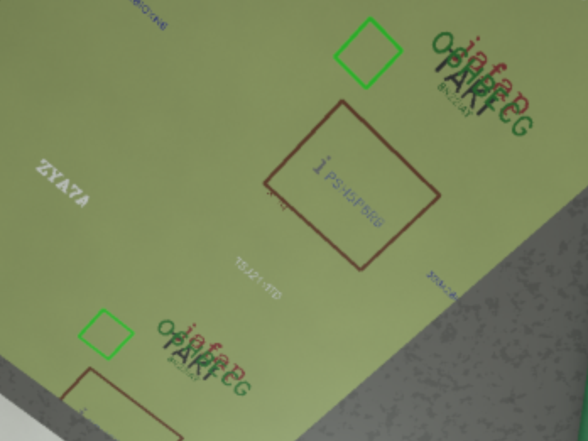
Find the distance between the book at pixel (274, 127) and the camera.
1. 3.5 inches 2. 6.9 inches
2. 6.9 inches
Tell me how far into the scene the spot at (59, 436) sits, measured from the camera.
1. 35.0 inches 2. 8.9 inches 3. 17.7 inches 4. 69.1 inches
2. 8.9 inches
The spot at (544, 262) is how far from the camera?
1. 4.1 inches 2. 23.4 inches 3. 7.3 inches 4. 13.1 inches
3. 7.3 inches
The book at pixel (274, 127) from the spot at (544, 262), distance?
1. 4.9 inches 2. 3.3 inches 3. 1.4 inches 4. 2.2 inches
2. 3.3 inches
